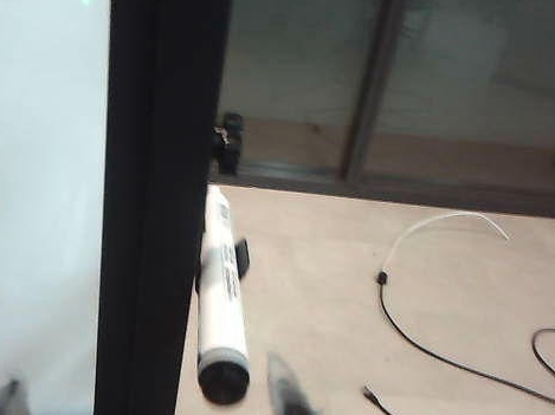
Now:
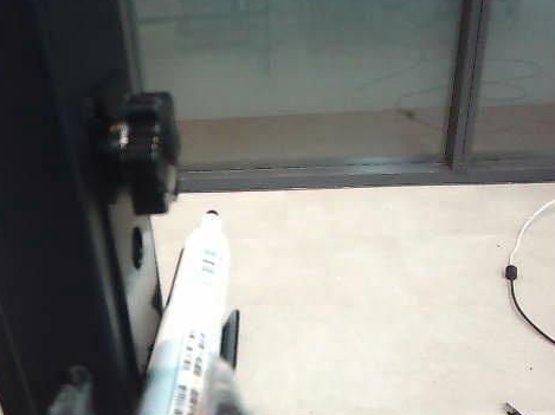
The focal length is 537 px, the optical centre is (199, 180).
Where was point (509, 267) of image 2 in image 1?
[381, 274]
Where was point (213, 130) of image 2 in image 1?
hidden
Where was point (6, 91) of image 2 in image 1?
[189, 108]
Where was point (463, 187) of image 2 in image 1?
[352, 199]
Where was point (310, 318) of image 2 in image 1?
hidden
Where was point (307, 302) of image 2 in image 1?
hidden
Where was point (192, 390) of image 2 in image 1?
[231, 270]
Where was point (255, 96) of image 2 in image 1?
hidden
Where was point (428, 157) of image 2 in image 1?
[327, 170]
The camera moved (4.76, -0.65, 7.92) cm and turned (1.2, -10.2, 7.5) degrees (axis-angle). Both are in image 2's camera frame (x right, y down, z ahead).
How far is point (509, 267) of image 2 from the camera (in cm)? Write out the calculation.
In image 1: (381, 274)
Lens distortion: small
With the camera's turn undone = (381, 274) rotated by (-1.2, 10.2, -7.5) degrees = (509, 261)
Parallax in y = 261 - 267 = -6 px, too small to triangulate
Depth ≈ 143.2 cm
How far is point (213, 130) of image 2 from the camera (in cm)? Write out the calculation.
In image 1: hidden, so can't triangulate
Depth ≈ 191.3 cm
